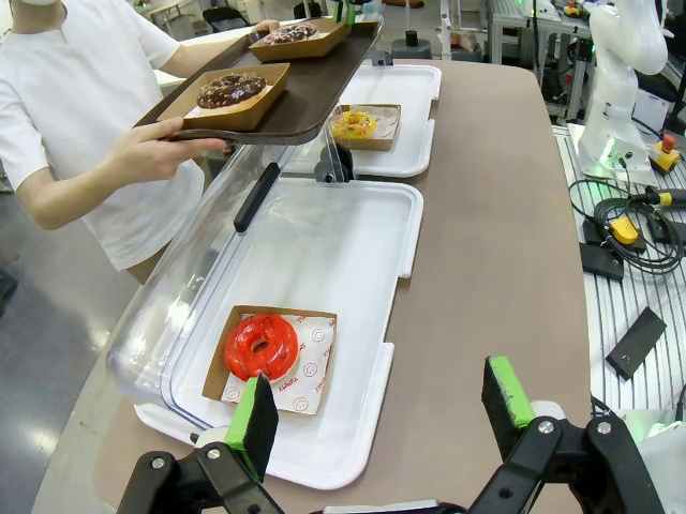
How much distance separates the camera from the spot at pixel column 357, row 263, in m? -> roughly 0.548 m
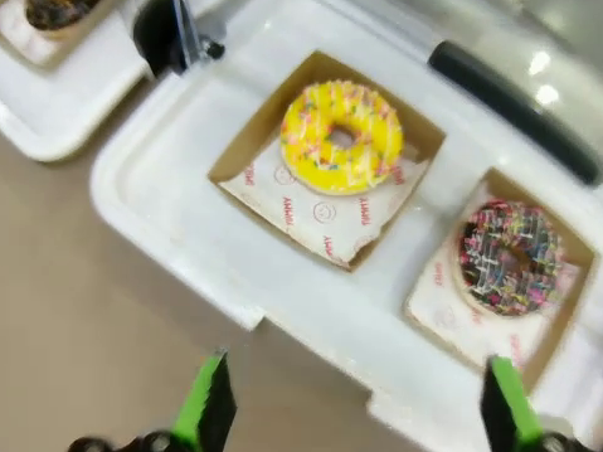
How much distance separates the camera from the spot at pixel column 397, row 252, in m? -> roughly 0.348 m
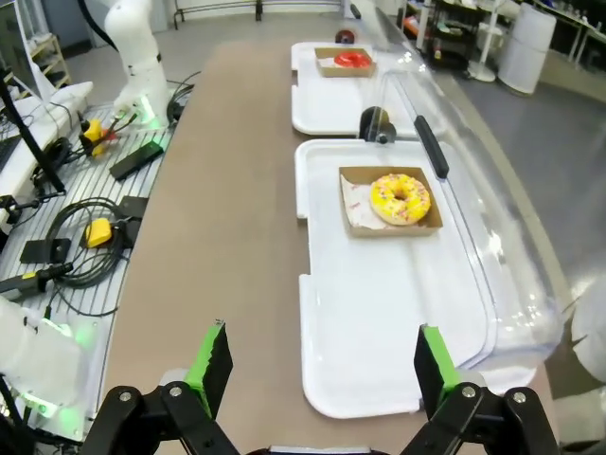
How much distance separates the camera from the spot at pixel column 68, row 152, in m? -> roughly 0.814 m
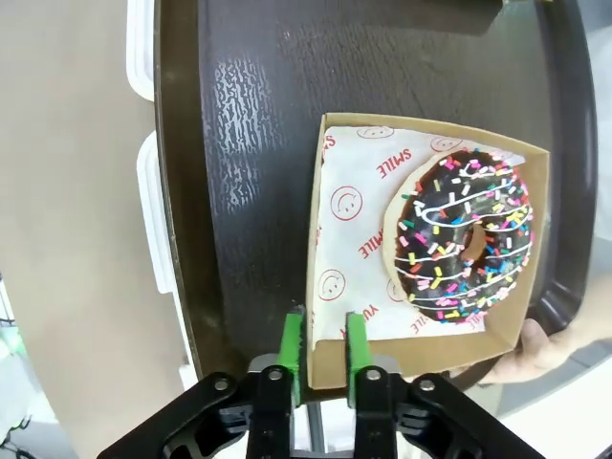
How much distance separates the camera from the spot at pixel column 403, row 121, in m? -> roughly 0.146 m
